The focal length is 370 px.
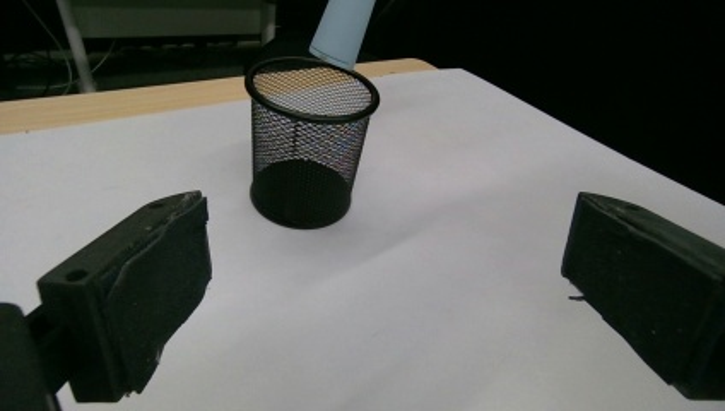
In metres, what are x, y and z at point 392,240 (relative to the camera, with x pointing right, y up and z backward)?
(0.024, -0.027, -0.295)

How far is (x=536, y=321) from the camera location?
0.26 m

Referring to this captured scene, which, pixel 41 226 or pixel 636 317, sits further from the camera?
pixel 41 226

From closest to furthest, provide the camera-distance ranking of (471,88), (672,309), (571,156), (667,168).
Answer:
(672,309)
(571,156)
(471,88)
(667,168)

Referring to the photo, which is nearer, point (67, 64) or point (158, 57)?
point (67, 64)

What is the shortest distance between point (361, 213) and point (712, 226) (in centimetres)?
39.9

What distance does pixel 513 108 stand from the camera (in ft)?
1.82

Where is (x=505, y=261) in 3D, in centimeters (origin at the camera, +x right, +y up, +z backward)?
(11.6, -4.5, -30.2)

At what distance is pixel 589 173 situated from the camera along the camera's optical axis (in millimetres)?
445

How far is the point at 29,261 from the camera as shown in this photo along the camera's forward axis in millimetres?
221

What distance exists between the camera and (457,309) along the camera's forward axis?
0.26 meters

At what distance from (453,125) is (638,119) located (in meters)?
0.48

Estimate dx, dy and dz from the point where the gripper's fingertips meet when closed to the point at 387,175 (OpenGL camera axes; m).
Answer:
(0.014, 0.031, -0.249)

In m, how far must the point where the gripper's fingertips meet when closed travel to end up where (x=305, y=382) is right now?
0.13

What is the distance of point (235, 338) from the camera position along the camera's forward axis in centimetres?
21.1

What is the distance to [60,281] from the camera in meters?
0.05

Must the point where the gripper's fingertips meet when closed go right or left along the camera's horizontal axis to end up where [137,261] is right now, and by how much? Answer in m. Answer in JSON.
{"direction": "left", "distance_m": 0.049}

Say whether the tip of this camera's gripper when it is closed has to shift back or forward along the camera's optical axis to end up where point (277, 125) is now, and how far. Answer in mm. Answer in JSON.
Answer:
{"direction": "forward", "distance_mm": 118}

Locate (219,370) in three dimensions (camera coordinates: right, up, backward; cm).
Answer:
(-7.6, -8.7, -19.5)

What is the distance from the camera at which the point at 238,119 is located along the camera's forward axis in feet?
1.26

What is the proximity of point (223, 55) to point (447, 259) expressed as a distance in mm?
2082

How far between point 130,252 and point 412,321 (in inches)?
8.02

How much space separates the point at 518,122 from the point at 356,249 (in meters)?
0.36

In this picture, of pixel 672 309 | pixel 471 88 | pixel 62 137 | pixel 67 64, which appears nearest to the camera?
pixel 672 309

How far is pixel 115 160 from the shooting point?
30.3 centimetres

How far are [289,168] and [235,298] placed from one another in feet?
0.29

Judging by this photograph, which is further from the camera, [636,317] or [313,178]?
[313,178]
